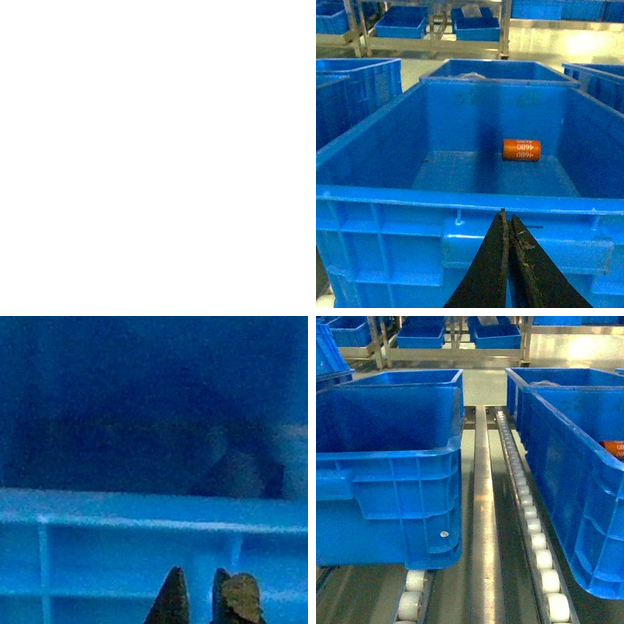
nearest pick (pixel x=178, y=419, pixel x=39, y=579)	Pixel x=39, y=579
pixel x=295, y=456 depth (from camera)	22.2 inches
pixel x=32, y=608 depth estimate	6.9 inches
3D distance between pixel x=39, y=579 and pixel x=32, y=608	0.5 inches
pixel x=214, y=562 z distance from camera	6.6 inches
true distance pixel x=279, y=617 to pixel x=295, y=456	16.3 inches
